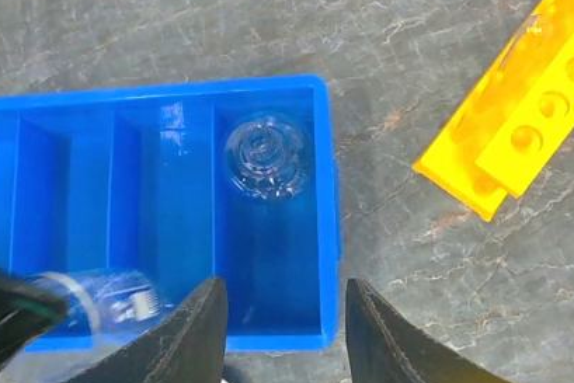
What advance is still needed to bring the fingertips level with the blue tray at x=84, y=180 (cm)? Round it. 27 centimeters
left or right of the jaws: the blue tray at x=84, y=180 left
